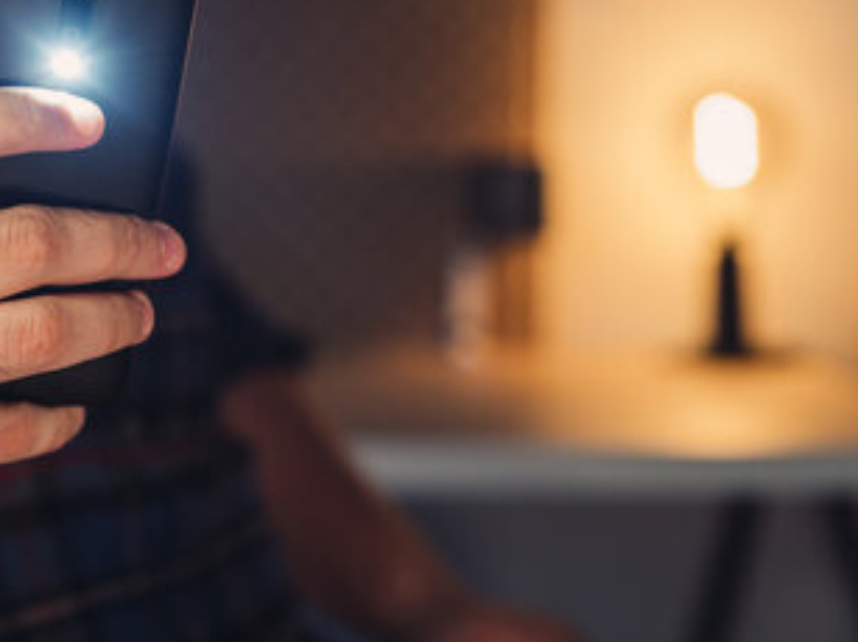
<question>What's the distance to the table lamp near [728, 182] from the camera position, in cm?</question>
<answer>Somewhere near 120.2 cm.</answer>
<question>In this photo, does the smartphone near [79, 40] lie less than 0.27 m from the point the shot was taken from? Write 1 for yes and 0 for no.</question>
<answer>0</answer>
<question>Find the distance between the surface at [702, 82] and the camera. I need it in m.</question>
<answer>1.256 m or so.</answer>
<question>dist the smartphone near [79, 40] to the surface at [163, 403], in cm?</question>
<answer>About 20.2 cm.</answer>
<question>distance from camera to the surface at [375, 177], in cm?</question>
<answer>The depth is 125.0 cm.</answer>
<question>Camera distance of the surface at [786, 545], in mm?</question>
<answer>About 1306 mm from the camera.</answer>
